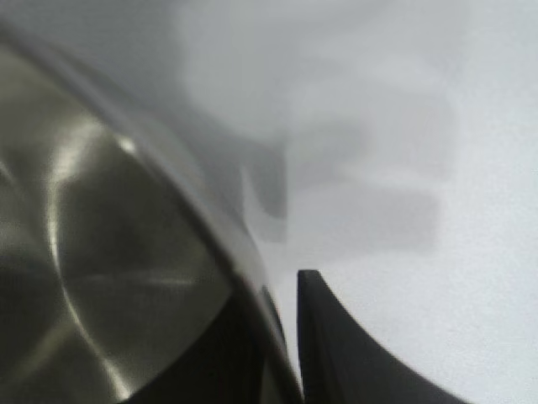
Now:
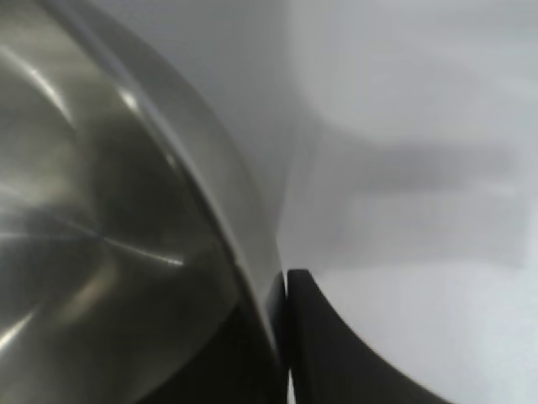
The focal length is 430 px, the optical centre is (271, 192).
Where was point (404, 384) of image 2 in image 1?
on the gripper
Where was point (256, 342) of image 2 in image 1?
on the gripper
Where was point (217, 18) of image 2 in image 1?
out of view
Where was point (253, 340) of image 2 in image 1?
on the gripper
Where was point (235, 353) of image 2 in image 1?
on the gripper
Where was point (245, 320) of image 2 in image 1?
on the gripper
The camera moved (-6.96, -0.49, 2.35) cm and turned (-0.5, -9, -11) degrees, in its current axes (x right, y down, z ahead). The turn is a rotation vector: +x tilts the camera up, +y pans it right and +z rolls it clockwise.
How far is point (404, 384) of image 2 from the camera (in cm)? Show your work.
In image 1: it moves with the camera, so can't triangulate
Estimated depth ≈ 6.8 cm
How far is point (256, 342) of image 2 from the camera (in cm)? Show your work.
In image 1: it moves with the camera, so can't triangulate
Estimated depth ≈ 8.3 cm
